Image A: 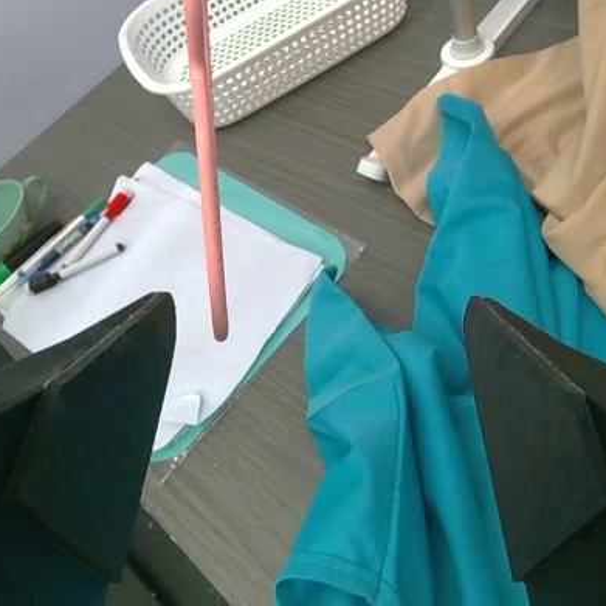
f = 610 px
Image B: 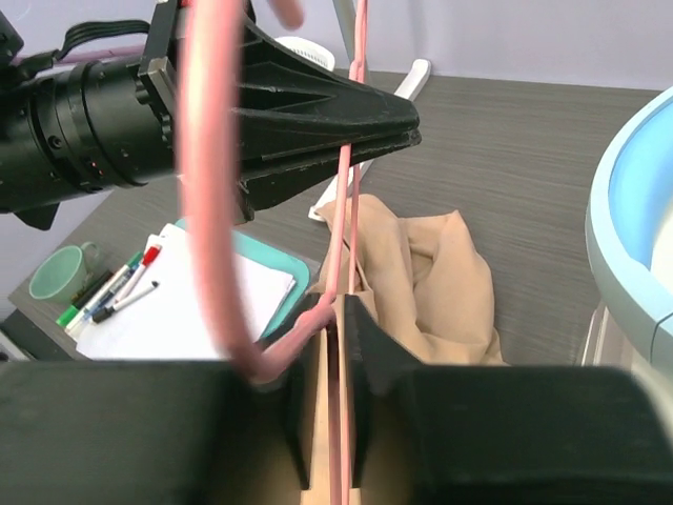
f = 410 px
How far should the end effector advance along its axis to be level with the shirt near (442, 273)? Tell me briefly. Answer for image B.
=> 7.3 inches forward.
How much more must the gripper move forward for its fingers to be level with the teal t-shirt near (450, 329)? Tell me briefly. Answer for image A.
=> Around 5.9 inches to go.
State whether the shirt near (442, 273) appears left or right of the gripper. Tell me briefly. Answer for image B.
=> Right for the shirt near (442, 273).
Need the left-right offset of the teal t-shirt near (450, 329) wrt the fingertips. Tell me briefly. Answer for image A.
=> Something like 3.6 inches to the right.
